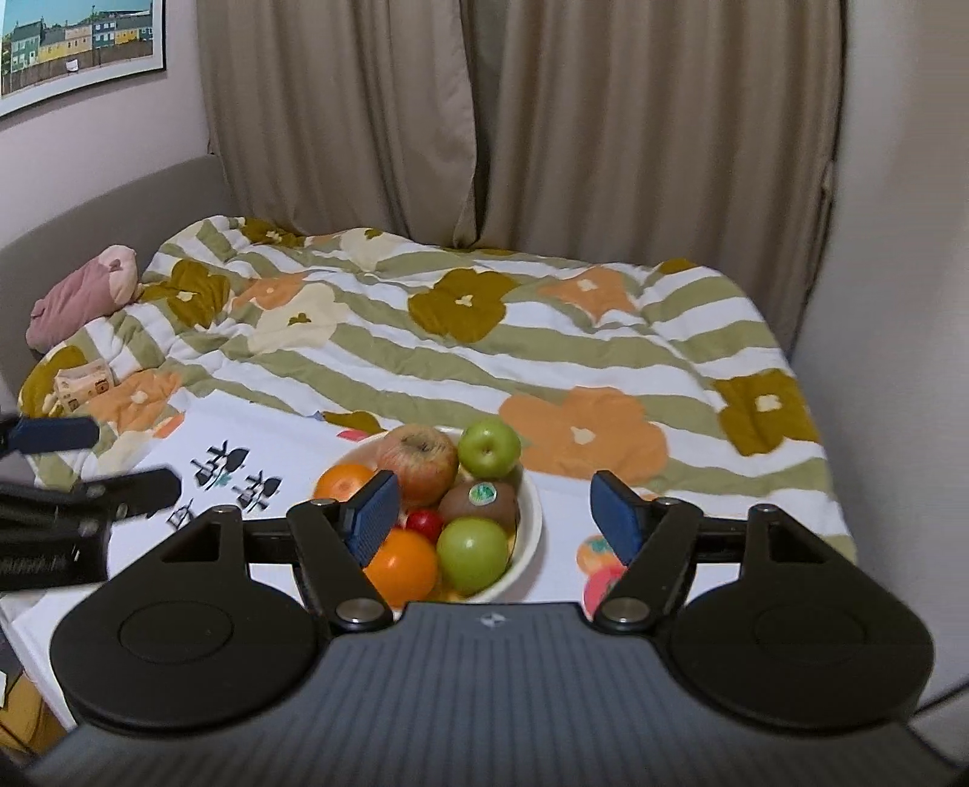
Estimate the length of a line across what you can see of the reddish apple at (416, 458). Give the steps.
Actual size: about 6.9 cm
Opposite edges: (396, 428), (442, 495)
Size in pixels = sqrt((442 - 396)^2 + (495 - 428)^2) = 81 px
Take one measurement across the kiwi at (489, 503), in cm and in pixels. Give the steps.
Actual size: about 6.2 cm
Opposite edges: (441, 500), (517, 506)
Size in pixels = sqrt((517 - 441)^2 + (506 - 500)^2) = 76 px
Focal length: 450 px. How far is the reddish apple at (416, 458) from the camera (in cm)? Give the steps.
Distance from the camera = focal length * actual size / size in pixels = 450 * 6.9 / 81 = 38.3 cm
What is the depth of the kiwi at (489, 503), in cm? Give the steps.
Distance from the camera = focal length * actual size / size in pixels = 450 * 6.2 / 76 = 36.7 cm
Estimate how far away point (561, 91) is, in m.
1.051
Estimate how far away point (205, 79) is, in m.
1.216
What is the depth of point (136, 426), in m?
0.708
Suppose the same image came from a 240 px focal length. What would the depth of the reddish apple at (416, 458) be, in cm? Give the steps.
Distance from the camera = focal length * actual size / size in pixels = 240 * 6.9 / 81 = 20.4 cm
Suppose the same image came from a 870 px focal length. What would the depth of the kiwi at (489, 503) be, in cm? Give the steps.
Distance from the camera = focal length * actual size / size in pixels = 870 * 6.2 / 76 = 71.0 cm
